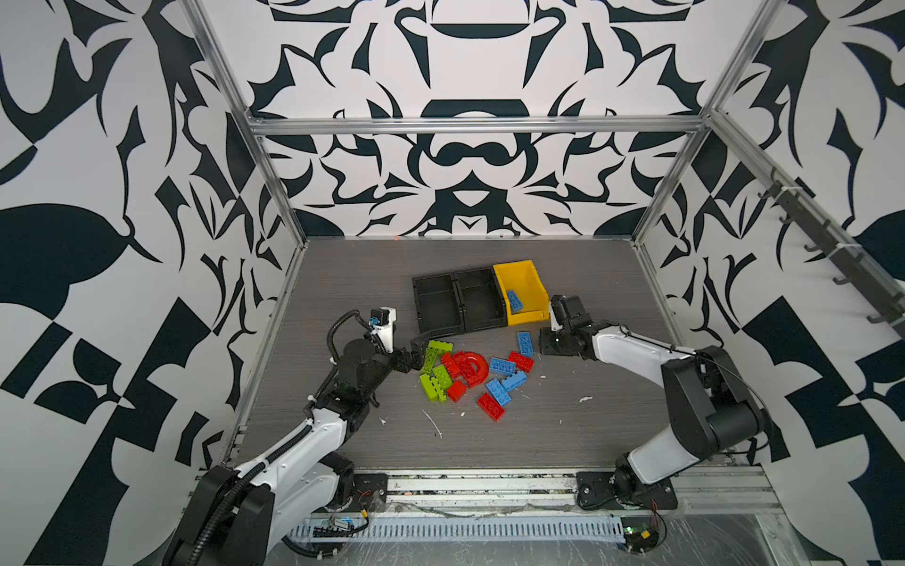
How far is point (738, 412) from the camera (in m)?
0.469
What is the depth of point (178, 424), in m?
0.274
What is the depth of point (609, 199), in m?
1.176
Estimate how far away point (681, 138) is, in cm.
100.4
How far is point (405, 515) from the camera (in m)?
0.731
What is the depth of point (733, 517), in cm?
73.4
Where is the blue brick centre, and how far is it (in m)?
(497, 365), 0.930 m
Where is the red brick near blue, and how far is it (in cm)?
(522, 362), 93.6 cm
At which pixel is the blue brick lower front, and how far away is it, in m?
(496, 387), 0.892 m
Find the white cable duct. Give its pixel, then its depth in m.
(419, 528), 0.719 m
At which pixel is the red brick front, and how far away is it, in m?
(486, 402), 0.870 m
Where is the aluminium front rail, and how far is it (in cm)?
(700, 491), 77.2 cm
